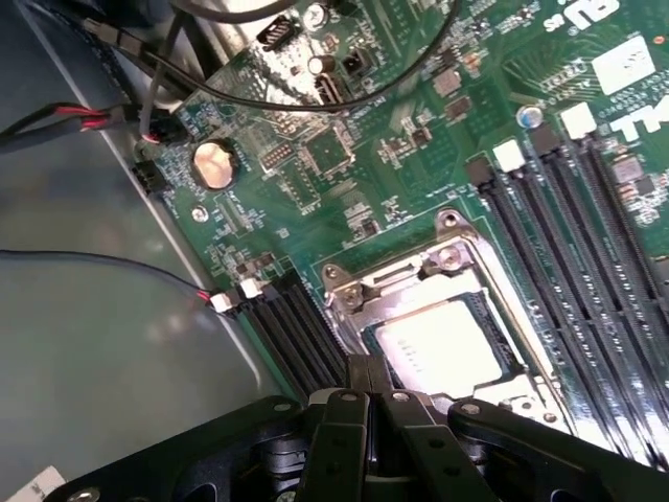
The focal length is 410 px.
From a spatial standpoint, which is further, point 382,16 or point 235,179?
point 235,179

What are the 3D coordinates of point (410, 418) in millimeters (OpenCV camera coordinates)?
(18, 39, 98)

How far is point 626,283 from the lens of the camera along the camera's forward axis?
0.462ft

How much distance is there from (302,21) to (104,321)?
5.39 inches

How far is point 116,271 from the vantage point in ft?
0.567

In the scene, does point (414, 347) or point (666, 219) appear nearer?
point (666, 219)

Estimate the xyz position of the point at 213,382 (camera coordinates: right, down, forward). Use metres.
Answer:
(-0.056, 0.059, 0.192)

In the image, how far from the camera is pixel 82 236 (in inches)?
6.50

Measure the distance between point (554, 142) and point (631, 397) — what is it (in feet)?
0.346

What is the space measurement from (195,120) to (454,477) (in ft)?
0.554

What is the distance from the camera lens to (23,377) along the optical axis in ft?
0.431

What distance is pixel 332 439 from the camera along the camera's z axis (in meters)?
0.086

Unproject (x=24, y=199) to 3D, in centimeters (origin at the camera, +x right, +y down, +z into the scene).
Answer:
(-11.6, -2.1, 15.2)

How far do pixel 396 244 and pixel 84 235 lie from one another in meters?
0.128

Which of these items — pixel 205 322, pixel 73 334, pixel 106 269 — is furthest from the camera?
pixel 205 322

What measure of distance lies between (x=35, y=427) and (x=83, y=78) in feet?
0.505

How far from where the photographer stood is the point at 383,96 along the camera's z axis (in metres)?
0.150

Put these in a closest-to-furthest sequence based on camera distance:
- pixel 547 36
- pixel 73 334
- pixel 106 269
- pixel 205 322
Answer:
pixel 547 36 → pixel 73 334 → pixel 106 269 → pixel 205 322

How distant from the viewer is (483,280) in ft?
0.514

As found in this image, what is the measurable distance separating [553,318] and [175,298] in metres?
0.162

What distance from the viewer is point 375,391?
12.2 cm

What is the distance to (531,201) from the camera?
5.56 inches
